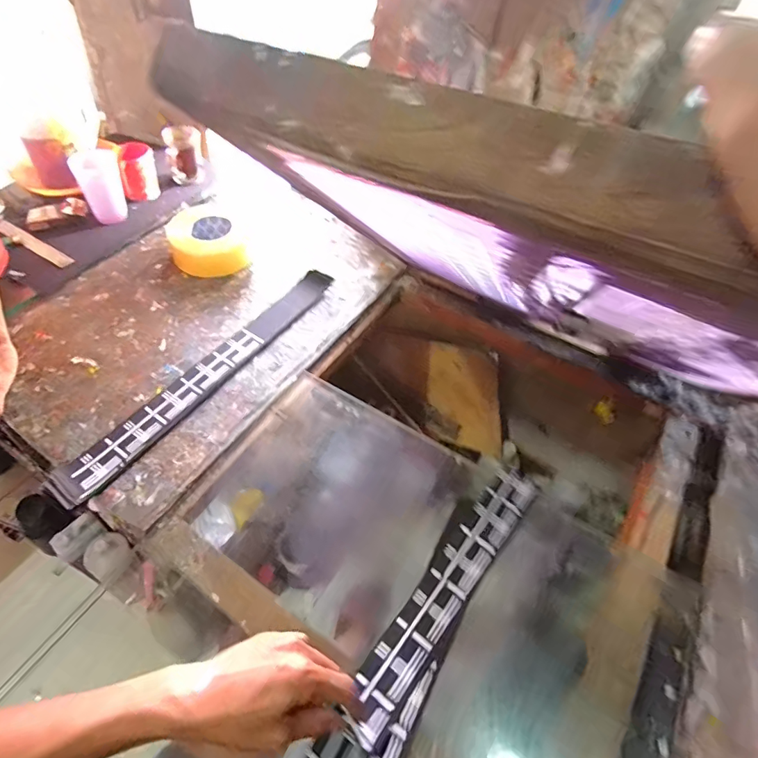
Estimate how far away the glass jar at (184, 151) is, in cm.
95.7
